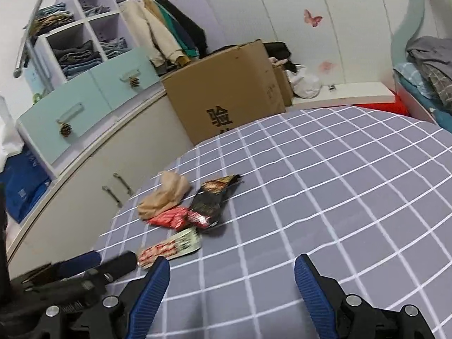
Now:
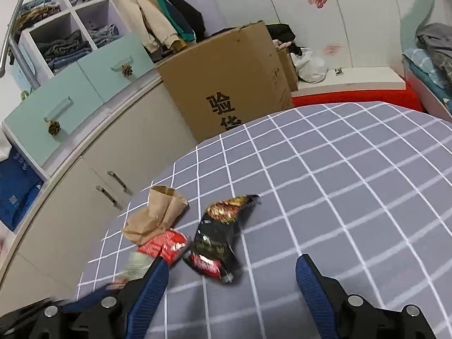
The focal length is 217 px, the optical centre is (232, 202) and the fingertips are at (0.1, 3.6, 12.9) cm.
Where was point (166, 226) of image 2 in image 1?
[177, 199]
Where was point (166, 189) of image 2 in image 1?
[175, 172]
